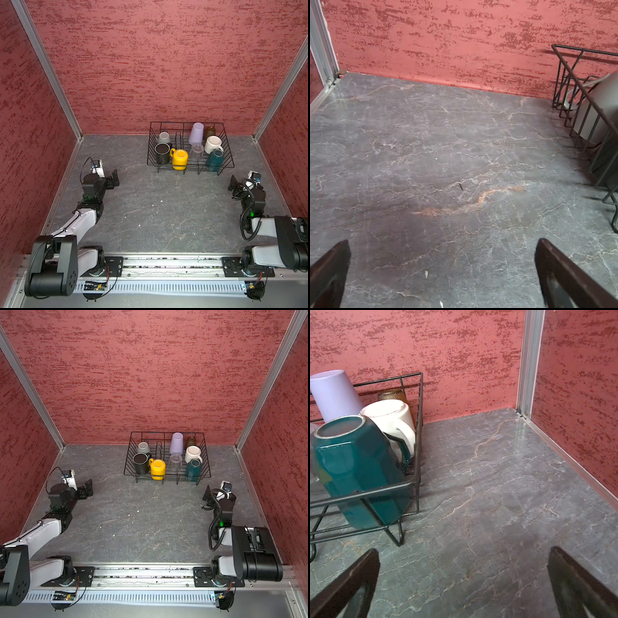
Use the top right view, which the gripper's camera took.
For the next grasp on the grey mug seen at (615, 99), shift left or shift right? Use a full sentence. Relative to the gripper, the grey mug seen at (615, 99) is on the right.
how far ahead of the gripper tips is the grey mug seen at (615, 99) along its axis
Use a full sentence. The gripper's remaining advance to be level with the grey mug seen at (615, 99) is 218 mm.
